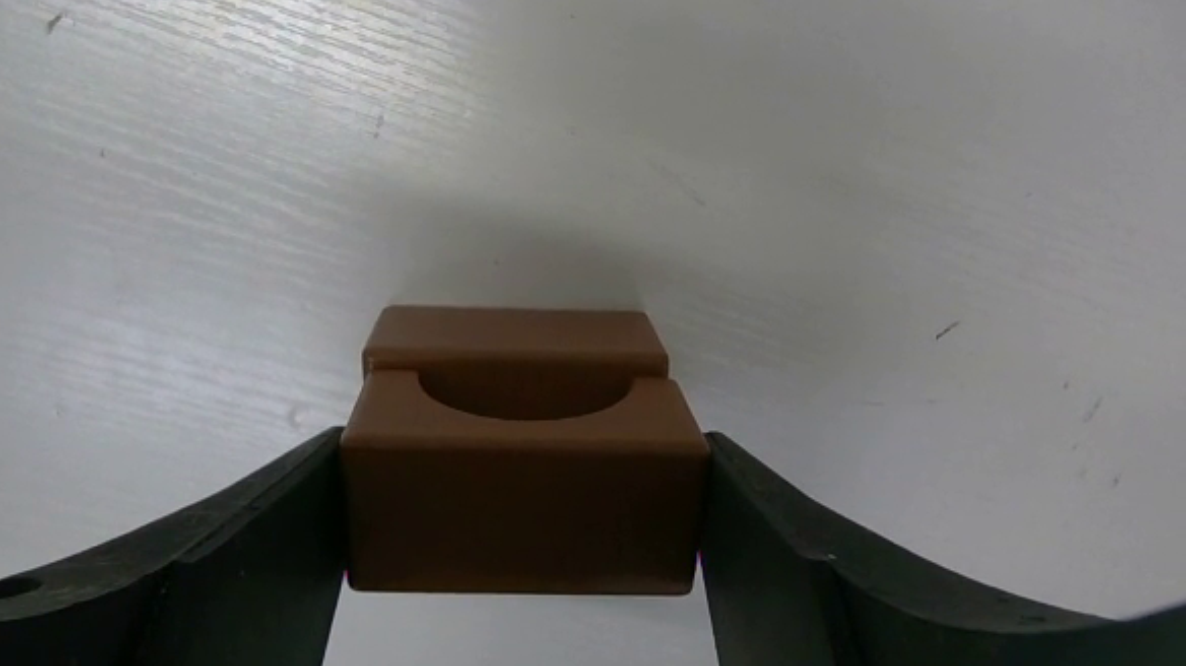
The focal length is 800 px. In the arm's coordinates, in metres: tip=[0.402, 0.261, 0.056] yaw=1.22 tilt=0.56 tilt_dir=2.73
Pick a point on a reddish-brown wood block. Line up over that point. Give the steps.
Reddish-brown wood block: pixel (524, 496)
Spot straight below the gripper: (522, 447)
Gap right in the image: about 0.000 m
Gap up in the image: about 0.002 m
Image right, in the arm's axes = (cos(yaw), sin(yaw)) = (cos(1.22), sin(1.22)) = (0.344, 0.939)
Image up, in the arm's axes = (-sin(yaw), cos(yaw)) = (-0.939, 0.344)
Move = gap right * image right + gap up * image up = 0.000 * (0.344, 0.939) + 0.002 * (-0.939, 0.344) = (-0.002, 0.001) m
New position = tip + move = (0.402, 0.261) + (-0.002, 0.001) = (0.400, 0.262) m
Distance to move = sqrt((-0.002)^2 + 0.001^2) = 0.002 m
Lined up before the move (within 0.02 m)? 0.002 < 0.02, so yes
